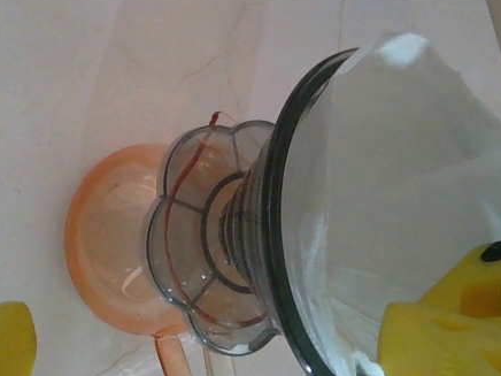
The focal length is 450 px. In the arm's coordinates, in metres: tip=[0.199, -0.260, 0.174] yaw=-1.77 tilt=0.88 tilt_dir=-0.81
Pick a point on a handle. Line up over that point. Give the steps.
Handle: pixel (170, 352)
Where the gripper would land: (26, 293)
Offset right in the picture: about 0.065 m
Offset up in the picture: about -0.031 m
Picture right, in the arm's axes = (cos(yaw), sin(yaw)) = (cos(-1.77), sin(-1.77)) = (-0.198, -0.980)
Picture up, in the arm's axes = (-sin(yaw), cos(yaw)) = (0.980, -0.198)
Move = offset right * picture right + offset up * picture up = 0.065 * (-0.198, -0.980) + (-0.031) * (0.980, -0.198) = (-0.043, -0.058) m
Goal = tip + move = (0.199, -0.260) + (-0.043, -0.058) = (0.156, -0.318) m
Length of the move = sqrt((-0.043)^2 + (-0.058)^2) = 0.072 m
Lined up before moving (within 0.02 m)? 0.072 >= 0.02, so no
